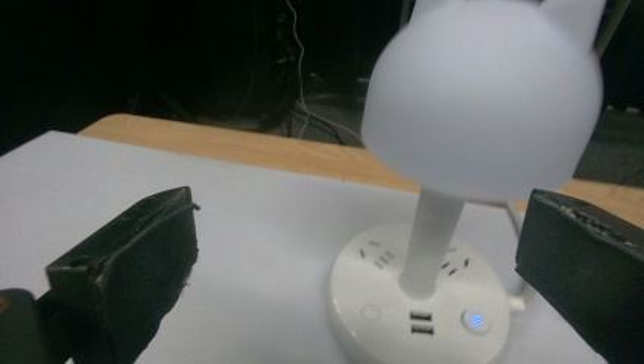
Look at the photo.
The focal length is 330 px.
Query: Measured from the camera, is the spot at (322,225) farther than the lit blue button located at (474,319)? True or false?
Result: True
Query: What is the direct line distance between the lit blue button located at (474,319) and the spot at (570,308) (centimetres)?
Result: Approximately 14.3cm
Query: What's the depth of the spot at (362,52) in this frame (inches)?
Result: Approximately 66.3in
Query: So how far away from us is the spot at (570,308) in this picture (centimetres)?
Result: Approximately 7.2cm
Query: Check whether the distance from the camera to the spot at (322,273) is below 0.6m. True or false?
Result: True
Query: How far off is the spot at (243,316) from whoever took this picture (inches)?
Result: Approximately 9.2in
